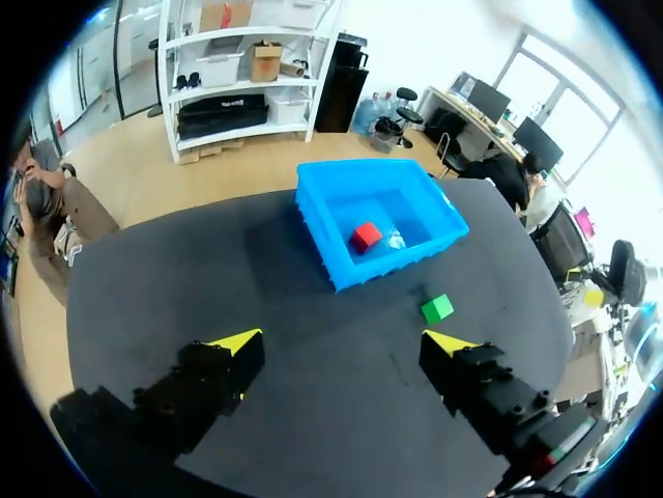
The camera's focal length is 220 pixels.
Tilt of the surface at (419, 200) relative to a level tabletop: 88°
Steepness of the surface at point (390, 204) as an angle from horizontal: 3°
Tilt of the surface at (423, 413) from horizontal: 0°
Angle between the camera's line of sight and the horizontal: 55°
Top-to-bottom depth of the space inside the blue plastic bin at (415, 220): 6.8 cm
